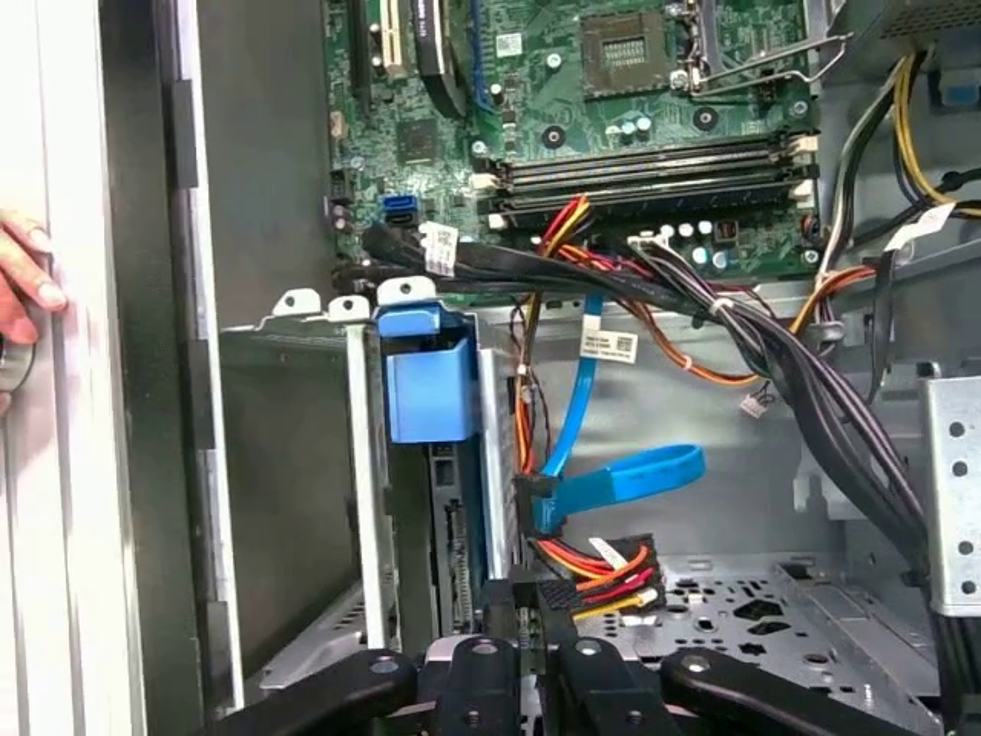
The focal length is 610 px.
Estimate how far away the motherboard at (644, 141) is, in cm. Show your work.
True size: about 23.9 cm
Edge pixels: (331, 141), (814, 141)
Size in pixels = 814 - 331 = 483 px
Distance from the camera = focal length * true size / size in pixels = 610 * 23.9 / 483 = 30.2 cm
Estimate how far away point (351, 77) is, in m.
0.320
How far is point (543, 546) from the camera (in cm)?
22.1
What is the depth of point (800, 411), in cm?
20.3
